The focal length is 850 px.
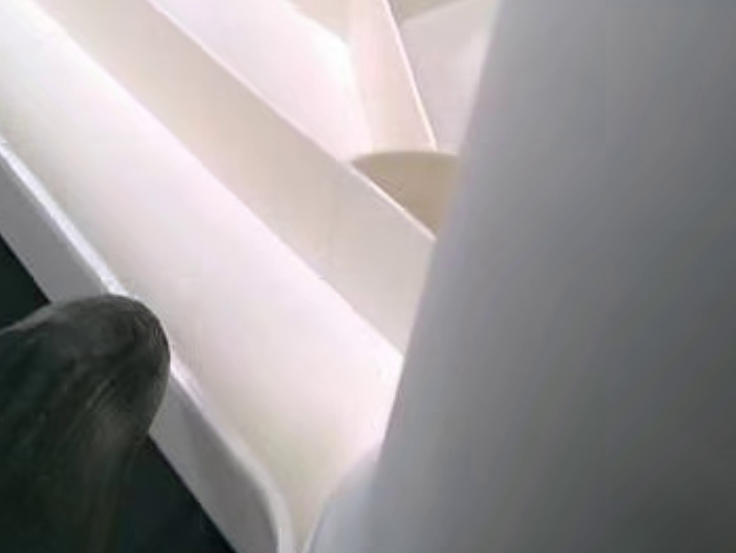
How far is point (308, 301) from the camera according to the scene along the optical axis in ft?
0.467

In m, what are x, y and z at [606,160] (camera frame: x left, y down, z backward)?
(-0.018, -0.009, -0.065)

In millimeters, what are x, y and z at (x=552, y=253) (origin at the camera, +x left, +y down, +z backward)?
(-15, -2, -70)

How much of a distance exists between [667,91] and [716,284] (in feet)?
0.048

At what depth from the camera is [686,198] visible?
62mm

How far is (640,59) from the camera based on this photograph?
58 millimetres

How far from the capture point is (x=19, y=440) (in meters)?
0.063

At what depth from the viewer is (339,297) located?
144 mm

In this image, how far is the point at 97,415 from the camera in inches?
2.86

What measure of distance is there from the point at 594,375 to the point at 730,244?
1.4 centimetres

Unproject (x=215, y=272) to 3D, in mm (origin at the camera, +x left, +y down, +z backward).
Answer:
(26, -1, -145)

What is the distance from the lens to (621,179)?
2.55 inches

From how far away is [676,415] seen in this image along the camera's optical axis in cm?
6.8

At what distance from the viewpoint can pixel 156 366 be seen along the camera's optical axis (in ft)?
0.294

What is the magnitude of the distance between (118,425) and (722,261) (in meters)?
0.053
